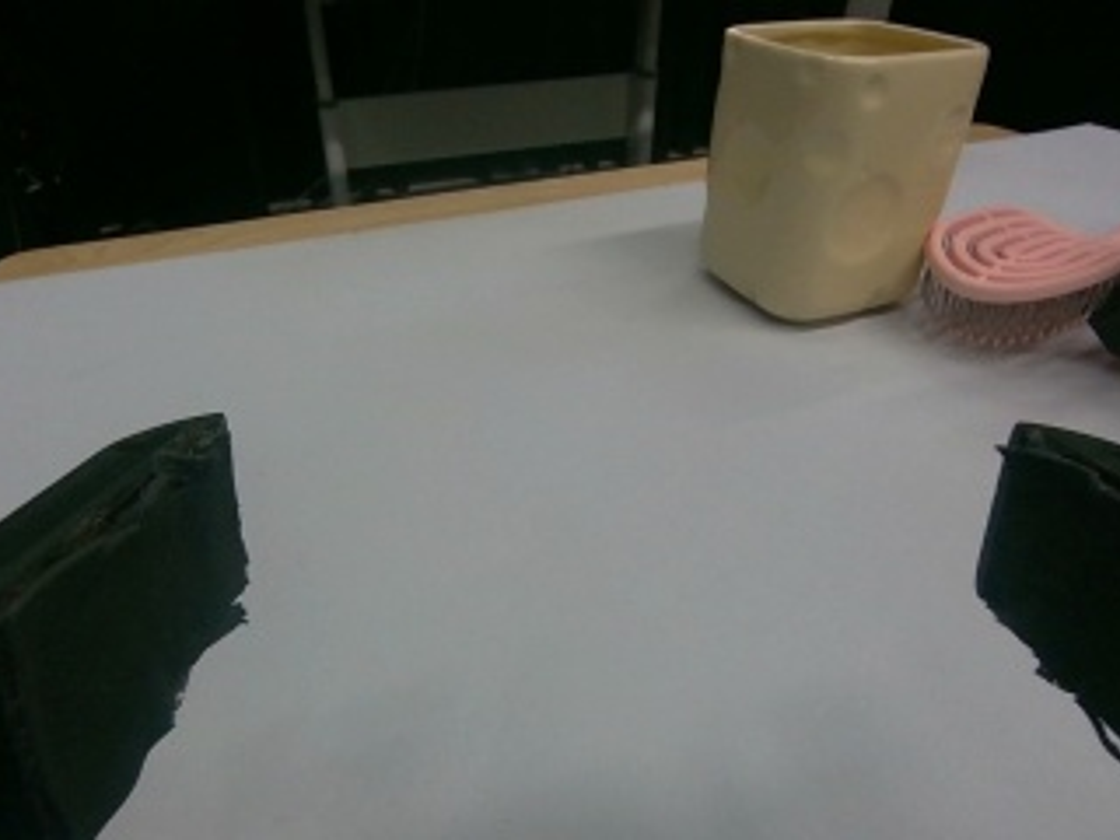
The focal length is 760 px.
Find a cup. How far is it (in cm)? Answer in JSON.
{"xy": [845, 103], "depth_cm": 27.6}
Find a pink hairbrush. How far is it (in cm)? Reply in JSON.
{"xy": [1020, 271], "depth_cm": 29.5}
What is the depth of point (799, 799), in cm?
16.6
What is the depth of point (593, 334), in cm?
33.2
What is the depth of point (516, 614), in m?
0.207
